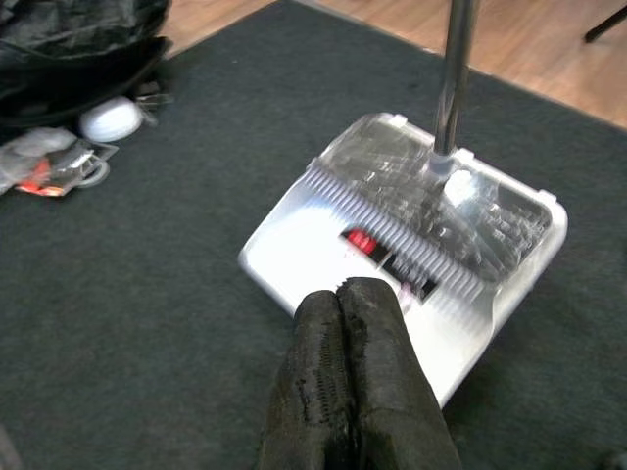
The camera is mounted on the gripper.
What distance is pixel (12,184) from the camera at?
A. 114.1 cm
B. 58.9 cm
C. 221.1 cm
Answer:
B. 58.9 cm
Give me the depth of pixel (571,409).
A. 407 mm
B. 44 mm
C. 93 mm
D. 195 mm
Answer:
A. 407 mm
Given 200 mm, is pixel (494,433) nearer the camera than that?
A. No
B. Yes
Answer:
A. No
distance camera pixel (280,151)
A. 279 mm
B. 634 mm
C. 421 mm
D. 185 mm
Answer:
B. 634 mm
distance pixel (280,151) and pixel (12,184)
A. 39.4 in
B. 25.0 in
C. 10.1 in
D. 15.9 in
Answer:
D. 15.9 in
